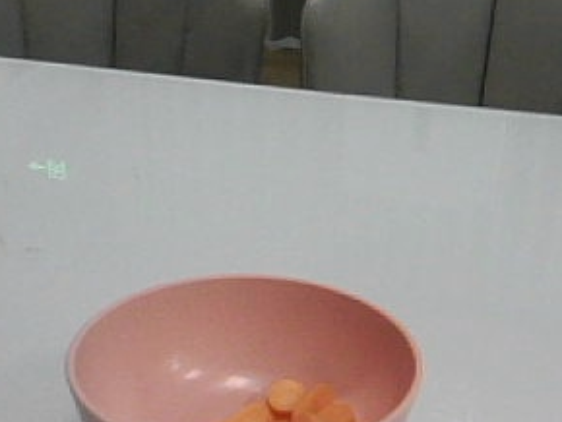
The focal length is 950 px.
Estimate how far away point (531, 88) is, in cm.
124.1
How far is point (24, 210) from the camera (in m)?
0.612
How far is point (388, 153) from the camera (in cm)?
75.1
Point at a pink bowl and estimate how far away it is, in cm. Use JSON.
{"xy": [179, 355], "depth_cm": 41.1}
